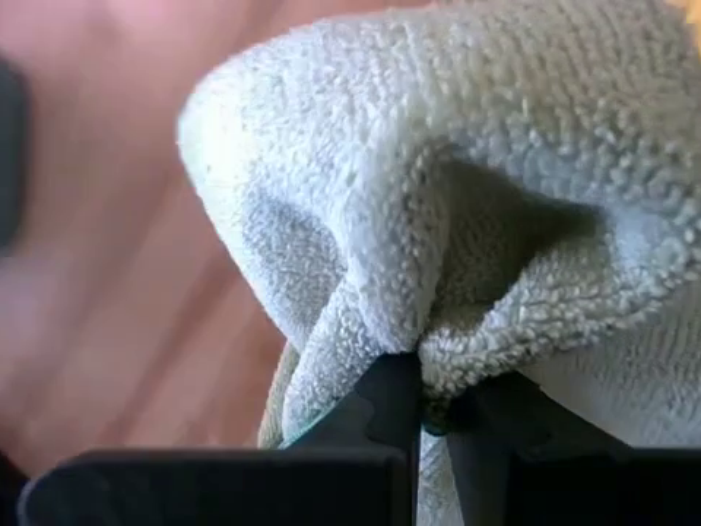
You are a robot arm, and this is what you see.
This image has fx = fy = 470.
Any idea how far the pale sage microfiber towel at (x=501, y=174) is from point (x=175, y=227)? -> roughly 27.8 cm
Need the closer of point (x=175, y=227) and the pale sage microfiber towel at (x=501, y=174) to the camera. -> The pale sage microfiber towel at (x=501, y=174) is closest.
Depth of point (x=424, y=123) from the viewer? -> It's about 7.7 cm away.
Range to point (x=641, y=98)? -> Depth: 7.2 cm.
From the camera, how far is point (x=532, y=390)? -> Somewhere near 7.2 cm.
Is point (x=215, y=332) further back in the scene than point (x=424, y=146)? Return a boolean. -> True
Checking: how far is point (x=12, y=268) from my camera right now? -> 35.1 cm.
